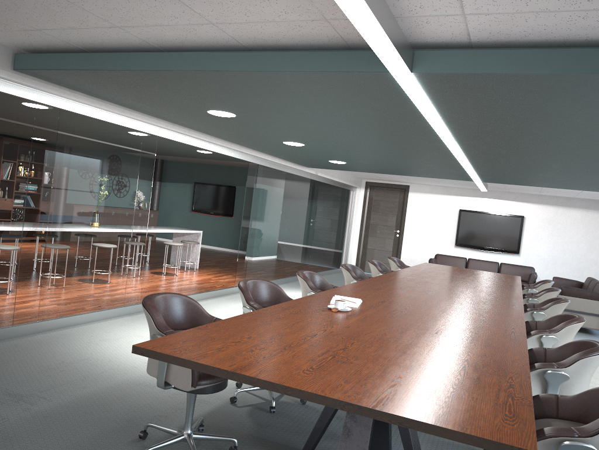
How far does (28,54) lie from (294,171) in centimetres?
542

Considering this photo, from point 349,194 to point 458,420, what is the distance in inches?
406

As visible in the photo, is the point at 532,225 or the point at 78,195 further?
the point at 532,225

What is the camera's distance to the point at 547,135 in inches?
149

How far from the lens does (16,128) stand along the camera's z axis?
13.0ft

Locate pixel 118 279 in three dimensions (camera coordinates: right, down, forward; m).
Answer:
(-1.81, 0.55, 5.17)

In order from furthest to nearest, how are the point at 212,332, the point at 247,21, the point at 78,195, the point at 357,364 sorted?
the point at 78,195, the point at 247,21, the point at 212,332, the point at 357,364

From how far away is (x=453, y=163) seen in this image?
602 centimetres

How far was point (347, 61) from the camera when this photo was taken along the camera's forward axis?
2.76 m

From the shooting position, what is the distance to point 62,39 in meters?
3.37

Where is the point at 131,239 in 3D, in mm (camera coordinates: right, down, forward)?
(-1711, 146, 5279)

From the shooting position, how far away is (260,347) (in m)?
2.10

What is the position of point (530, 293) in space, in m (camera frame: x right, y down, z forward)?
(2.68, 0.80, 6.02)

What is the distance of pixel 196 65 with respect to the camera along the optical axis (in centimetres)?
313

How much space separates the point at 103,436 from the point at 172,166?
40.2ft

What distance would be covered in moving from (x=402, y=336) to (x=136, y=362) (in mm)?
2215

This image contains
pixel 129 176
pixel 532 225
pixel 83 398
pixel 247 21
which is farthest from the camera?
pixel 532 225

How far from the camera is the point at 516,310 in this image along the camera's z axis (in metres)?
4.03

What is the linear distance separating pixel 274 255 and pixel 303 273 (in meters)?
4.05

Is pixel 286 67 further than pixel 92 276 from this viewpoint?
No

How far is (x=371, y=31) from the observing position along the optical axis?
2074 mm

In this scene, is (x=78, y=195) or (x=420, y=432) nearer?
(x=420, y=432)

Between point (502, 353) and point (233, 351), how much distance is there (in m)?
1.34
